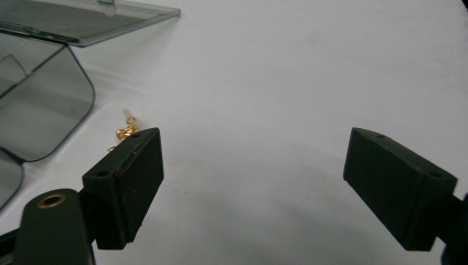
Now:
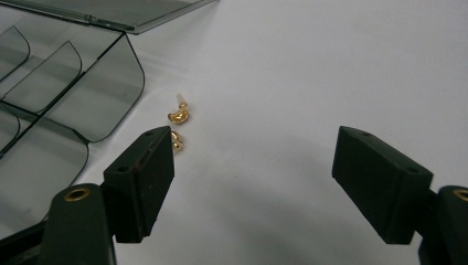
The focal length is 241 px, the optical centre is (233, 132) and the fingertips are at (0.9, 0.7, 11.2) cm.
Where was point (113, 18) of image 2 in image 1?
[59, 31]
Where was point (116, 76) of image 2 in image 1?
[59, 90]
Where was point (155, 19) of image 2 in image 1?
[103, 32]
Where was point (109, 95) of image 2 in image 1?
[52, 110]
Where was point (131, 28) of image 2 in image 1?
[76, 40]
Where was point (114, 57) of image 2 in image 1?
[54, 70]
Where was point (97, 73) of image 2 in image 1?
[35, 86]
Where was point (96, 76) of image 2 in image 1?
[34, 90]
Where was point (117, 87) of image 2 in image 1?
[61, 102]
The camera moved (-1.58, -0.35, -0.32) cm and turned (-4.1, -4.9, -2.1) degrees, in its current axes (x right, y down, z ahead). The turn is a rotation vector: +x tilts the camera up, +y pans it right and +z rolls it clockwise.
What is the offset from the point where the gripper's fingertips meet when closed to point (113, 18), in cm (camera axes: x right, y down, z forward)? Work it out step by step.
Same point in image 1: (59, 31)
Lens distortion: small
Without the rotation = (59, 31) rotated by (4.1, 4.9, 2.1) degrees = (87, 11)
Shift in x = 87 − 113 = -26 px
Pixels from centre = 87 − 233 = -146 px
Depth = (focal length × move right − pixels from centre × move ahead) / shift = (241 × (-1.58) − (-146) × (-0.32)) / (-26) = (-380.78 − 46.72) / (-26) = -427.5 / (-26) = 16.4 cm
Right of the camera = (x − centre x) × depth / focal length = (113 − 233) × 16.4 / 241 = -8.2 cm
Down from the camera = (y − centre y) × depth / focal length = (18 − 132) × 16.4 / 241 = -7.8 cm
From the fingertips = (right, down, depth) − fingertips = (-8.2, -7.8, 16.4) − (0.9, 0.7, 11.2) = (-9.1, -8.5, 5.2) cm
Would the fingertips close on that exact spot? no
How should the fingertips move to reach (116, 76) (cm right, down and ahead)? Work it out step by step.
Same point in image 1: (59, 90)
Lens distortion: small
Without the rotation = (59, 90) rotated by (4.1, 4.9, 2.1) degrees = (88, 69)
Shift in x = 88 − 116 = -28 px
Pixels from centre = 88 − 233 = -145 px
Depth = (focal length × move right − pixels from centre × move ahead) / shift = (241 × (-1.58) − (-145) × (-0.32)) / (-28) = (-380.78 − 46.4) / (-28) = -427.18 / (-28) = 15.3 cm
Right of the camera = (x − centre x) × depth / focal length = (116 − 233) × 15.3 / 241 = -7.4 cm
Down from the camera = (y − centre y) × depth / focal length = (76 − 132) × 15.3 / 241 = -3.6 cm
From the fingertips = (right, down, depth) − fingertips = (-7.4, -3.6, 15.3) − (0.9, 0.7, 11.2) = (-8.3, -4.3, 4.1) cm
Would the fingertips close on that exact spot? no
